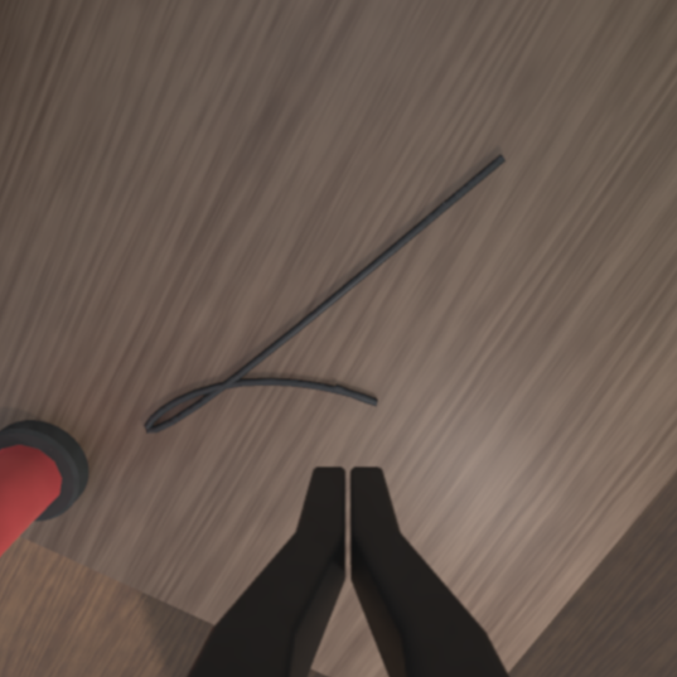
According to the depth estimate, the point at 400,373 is 42 cm from the camera.
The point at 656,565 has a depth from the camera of 124 cm.
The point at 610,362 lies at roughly 41 cm from the camera.
